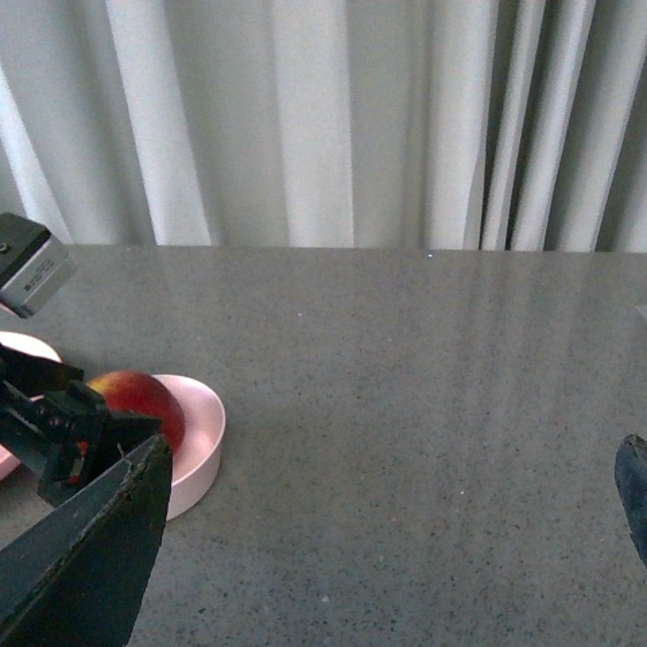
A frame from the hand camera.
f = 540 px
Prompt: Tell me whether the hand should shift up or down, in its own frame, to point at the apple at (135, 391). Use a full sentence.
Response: In the tool frame, the vertical direction toward the apple at (135, 391) is down.

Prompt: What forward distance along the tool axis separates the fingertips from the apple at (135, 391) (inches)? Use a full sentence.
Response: The forward distance from the fingertips along the approach axis to the apple at (135, 391) is 8.5in.

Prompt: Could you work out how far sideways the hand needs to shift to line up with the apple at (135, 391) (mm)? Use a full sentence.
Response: Laterally, the apple at (135, 391) lies away from the gripper tips by 154mm to the left.

